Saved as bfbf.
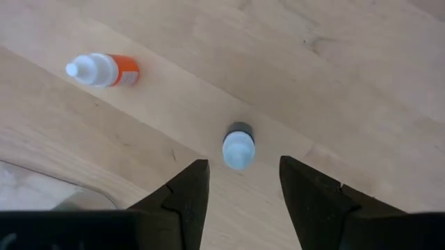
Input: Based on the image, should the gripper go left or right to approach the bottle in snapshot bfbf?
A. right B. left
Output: B. left
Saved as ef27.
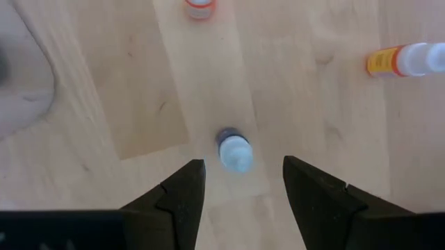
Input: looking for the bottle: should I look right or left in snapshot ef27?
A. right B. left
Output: A. right
